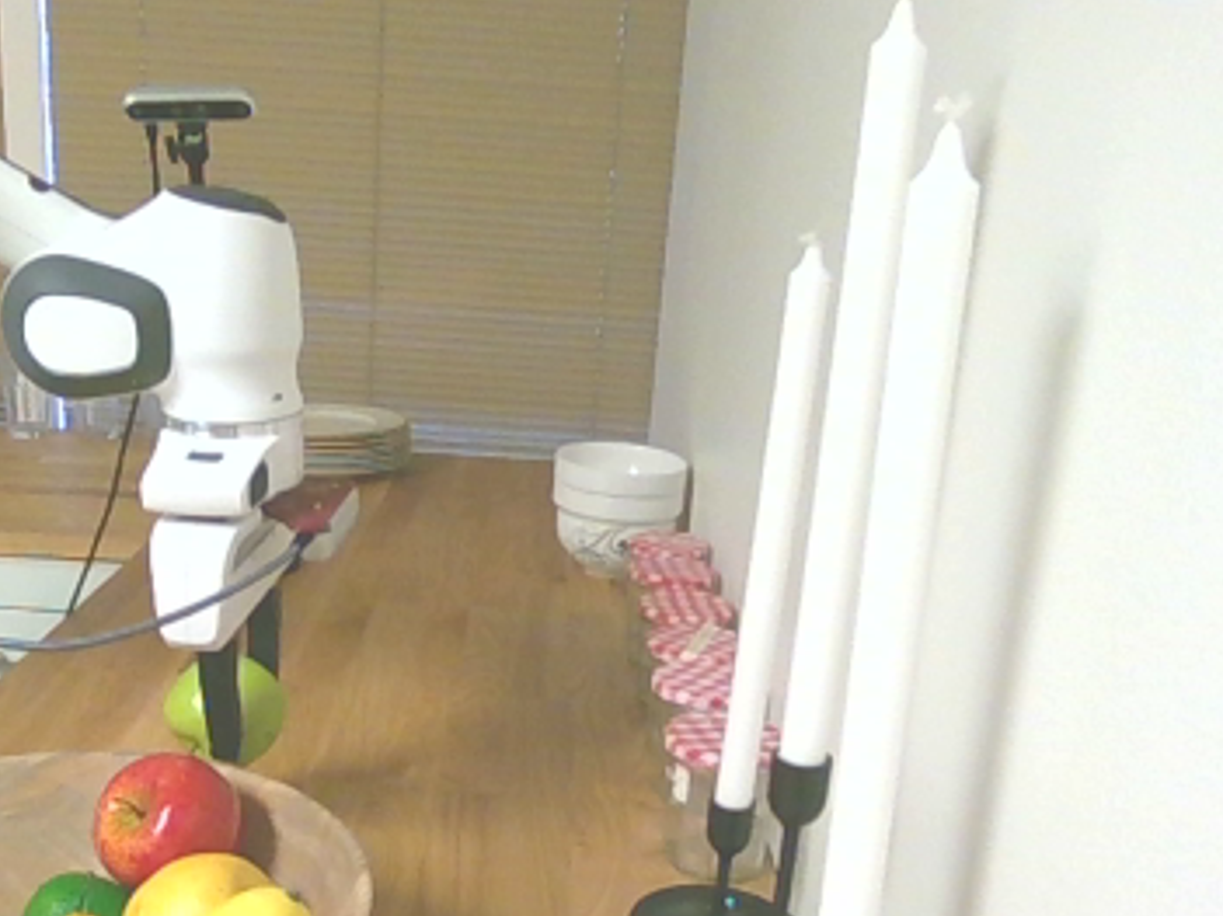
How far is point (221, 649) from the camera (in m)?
0.843
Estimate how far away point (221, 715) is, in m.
0.871
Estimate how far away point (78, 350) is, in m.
0.788
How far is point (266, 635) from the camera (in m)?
0.934
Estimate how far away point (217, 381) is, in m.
0.799
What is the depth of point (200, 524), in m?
0.786
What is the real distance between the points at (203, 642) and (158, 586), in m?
0.042
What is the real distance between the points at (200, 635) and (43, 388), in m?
0.178
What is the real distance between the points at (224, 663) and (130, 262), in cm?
24.5
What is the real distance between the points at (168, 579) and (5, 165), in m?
0.317
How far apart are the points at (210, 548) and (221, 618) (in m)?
0.045
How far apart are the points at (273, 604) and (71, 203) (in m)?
0.295
